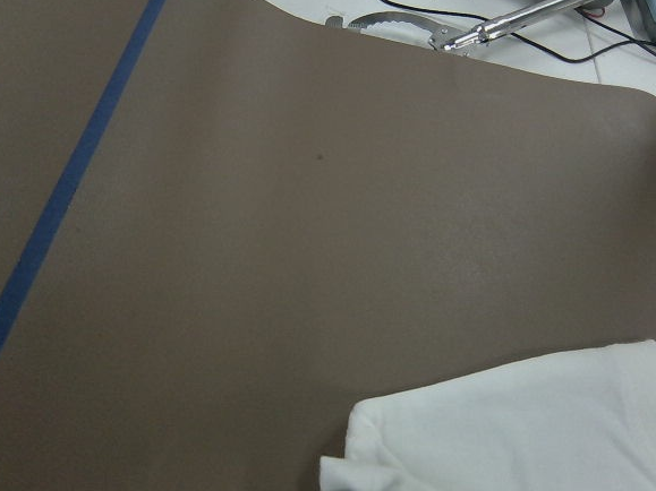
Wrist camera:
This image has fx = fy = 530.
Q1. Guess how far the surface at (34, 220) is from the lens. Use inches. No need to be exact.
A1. 10 in.

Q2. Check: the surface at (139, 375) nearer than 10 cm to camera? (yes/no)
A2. No.

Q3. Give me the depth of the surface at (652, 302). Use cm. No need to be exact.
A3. 28 cm.

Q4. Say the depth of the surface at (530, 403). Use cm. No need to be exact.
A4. 24 cm.

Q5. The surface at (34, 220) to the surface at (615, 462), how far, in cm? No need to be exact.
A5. 29 cm.

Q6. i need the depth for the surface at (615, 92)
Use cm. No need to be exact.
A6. 37 cm.

